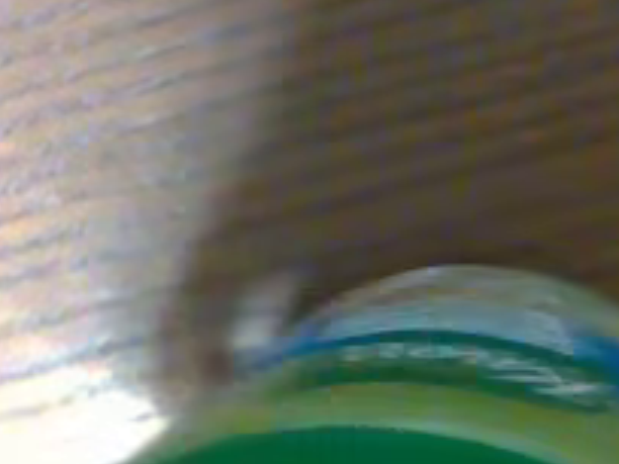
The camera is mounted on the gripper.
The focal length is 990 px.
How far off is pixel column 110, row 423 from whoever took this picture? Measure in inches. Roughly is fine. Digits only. 5
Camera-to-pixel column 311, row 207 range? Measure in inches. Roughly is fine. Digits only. 5
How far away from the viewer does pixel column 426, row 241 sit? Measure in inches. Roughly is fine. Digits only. 5
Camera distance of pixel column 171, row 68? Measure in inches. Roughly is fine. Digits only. 5
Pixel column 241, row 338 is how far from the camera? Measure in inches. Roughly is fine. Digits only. 5
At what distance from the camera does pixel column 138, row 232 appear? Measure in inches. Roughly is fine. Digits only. 5
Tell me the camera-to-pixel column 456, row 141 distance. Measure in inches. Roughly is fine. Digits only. 5
